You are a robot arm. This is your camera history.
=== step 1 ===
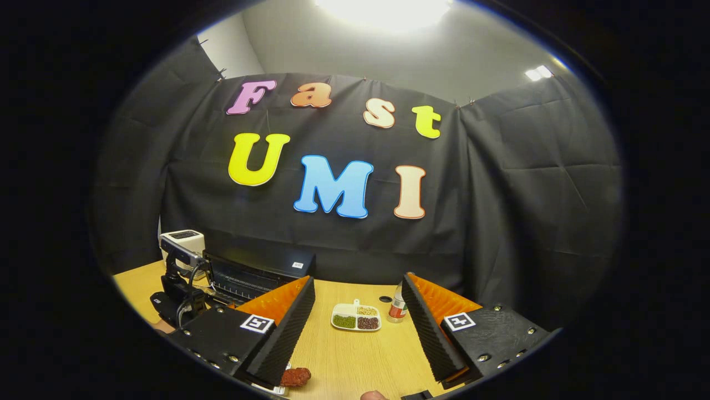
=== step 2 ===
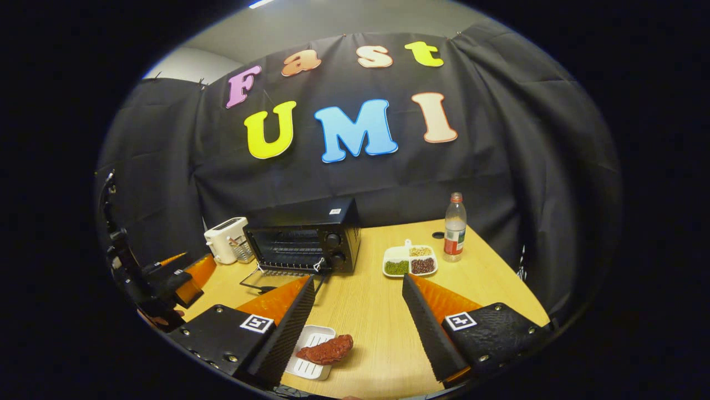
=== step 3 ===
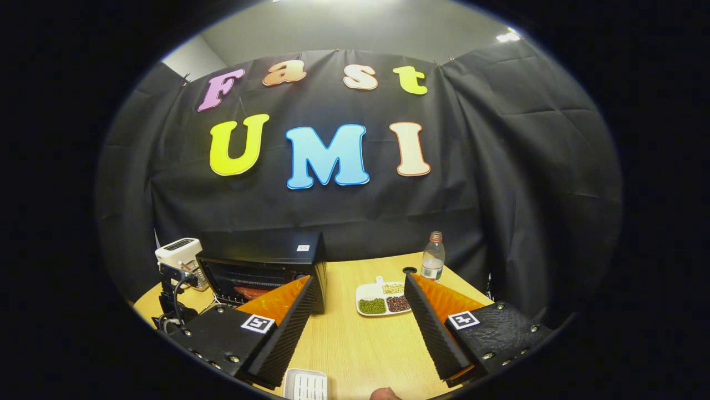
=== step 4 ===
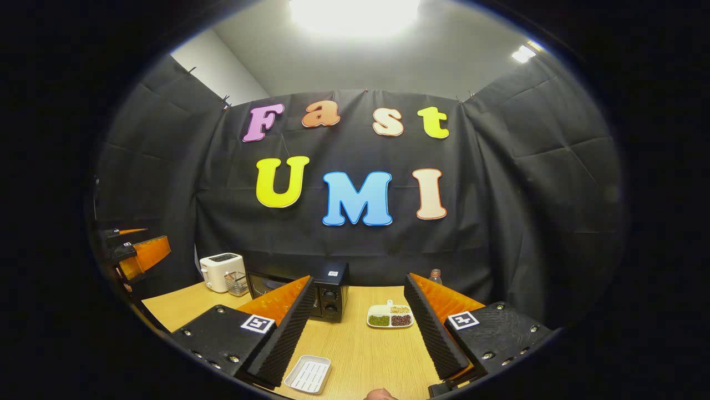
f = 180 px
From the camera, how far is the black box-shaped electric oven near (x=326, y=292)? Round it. About 45 cm
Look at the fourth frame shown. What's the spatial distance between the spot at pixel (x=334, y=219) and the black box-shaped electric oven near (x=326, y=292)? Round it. About 44 cm
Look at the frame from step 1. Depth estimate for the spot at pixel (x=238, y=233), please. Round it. About 72 cm
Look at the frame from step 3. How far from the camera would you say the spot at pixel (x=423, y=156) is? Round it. About 73 cm
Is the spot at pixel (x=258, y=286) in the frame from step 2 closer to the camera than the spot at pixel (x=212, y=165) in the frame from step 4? Yes
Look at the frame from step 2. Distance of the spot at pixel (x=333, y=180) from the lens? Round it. About 77 cm
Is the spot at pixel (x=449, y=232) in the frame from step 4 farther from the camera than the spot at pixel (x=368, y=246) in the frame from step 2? Yes
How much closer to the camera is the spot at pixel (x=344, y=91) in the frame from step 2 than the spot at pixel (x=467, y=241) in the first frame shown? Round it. 12 cm
